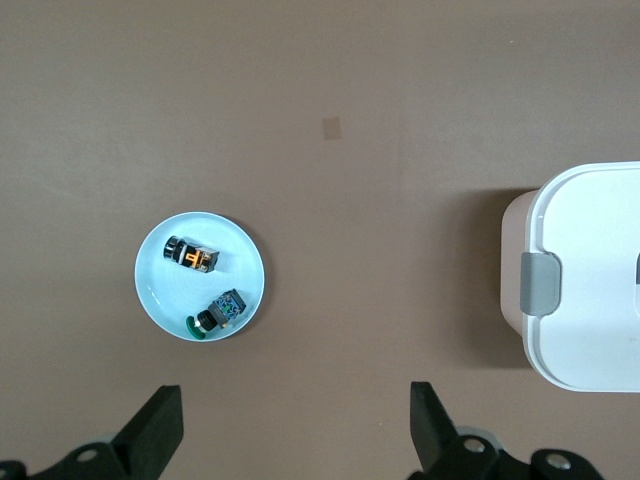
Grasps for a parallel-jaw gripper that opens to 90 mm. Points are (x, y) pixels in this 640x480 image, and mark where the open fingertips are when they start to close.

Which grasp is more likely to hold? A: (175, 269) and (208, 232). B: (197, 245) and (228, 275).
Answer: A

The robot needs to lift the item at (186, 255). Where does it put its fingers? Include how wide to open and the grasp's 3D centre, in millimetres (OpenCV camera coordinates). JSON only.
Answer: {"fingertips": [[187, 269], [198, 236]], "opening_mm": 51, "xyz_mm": [-185, 12, 551]}

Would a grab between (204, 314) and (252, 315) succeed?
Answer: No

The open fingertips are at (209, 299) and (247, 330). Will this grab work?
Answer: Yes

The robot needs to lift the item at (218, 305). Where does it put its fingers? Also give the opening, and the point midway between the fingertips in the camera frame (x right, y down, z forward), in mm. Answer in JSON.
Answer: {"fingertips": [[210, 293], [233, 339]], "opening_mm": 74, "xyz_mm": [-146, 104, 559]}

